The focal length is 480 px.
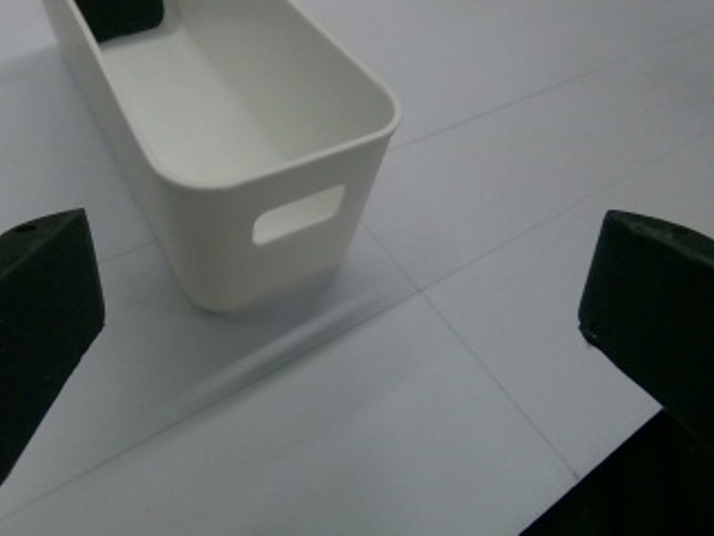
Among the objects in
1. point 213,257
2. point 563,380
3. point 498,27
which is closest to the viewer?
point 213,257

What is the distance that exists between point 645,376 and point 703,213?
0.308m

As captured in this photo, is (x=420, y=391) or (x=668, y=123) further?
(x=668, y=123)

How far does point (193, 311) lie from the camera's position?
22.3cm

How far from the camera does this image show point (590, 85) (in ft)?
1.309

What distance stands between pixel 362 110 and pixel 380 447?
0.465 feet

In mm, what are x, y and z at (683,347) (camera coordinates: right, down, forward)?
(47, 11, 75)

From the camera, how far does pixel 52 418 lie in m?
0.183

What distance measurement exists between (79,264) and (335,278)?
176mm

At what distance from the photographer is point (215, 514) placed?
0.578 feet

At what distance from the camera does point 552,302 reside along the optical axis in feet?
0.874

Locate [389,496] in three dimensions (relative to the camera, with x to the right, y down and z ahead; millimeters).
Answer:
(12, 91, 193)

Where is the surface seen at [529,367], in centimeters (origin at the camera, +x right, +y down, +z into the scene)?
(8.2, 4.8, 24.0)

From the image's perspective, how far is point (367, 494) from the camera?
19.2cm

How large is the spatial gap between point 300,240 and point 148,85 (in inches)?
7.54

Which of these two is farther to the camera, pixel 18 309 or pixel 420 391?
pixel 420 391

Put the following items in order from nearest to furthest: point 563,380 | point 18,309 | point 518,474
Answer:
point 18,309
point 518,474
point 563,380

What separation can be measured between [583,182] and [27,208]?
13.15 inches

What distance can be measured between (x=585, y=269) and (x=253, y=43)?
22.5 centimetres

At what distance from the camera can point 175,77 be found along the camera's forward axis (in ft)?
1.045

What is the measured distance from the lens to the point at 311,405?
0.208 meters

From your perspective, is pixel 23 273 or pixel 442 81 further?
pixel 442 81

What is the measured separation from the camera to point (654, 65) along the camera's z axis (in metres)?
0.433
